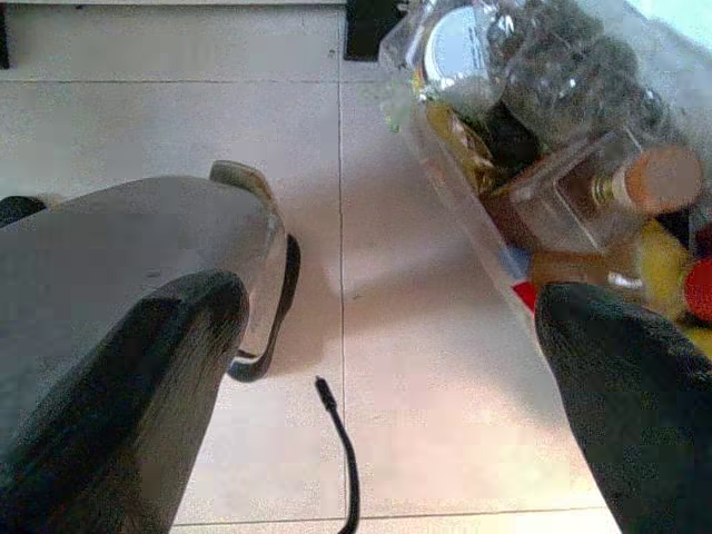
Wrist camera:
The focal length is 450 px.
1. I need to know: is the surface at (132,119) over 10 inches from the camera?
yes
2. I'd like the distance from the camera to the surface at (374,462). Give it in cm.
approximately 60.0 centimeters
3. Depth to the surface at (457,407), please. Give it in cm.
approximately 59.8 centimeters
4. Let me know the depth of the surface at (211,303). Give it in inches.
approximately 3.2 inches
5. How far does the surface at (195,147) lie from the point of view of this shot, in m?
approximately 0.587 meters
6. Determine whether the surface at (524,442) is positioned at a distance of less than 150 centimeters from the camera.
yes
